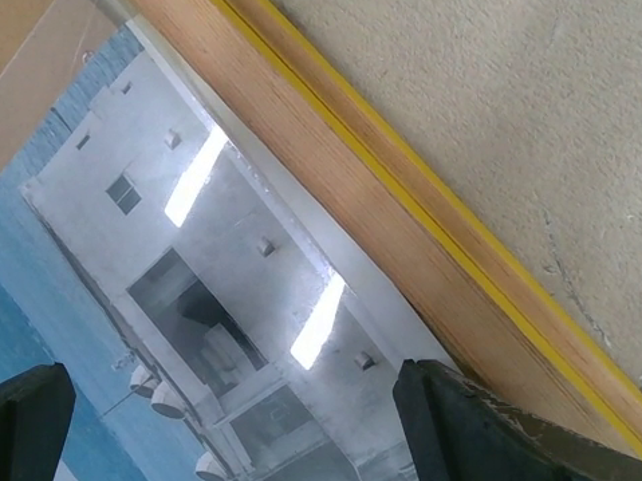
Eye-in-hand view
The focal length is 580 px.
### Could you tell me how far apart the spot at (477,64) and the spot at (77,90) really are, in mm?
Roughly 110 mm

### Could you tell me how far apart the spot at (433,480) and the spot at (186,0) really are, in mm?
Roughly 135 mm

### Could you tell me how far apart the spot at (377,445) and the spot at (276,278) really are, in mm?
Roughly 55 mm

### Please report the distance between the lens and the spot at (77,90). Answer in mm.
Roughly 165 mm

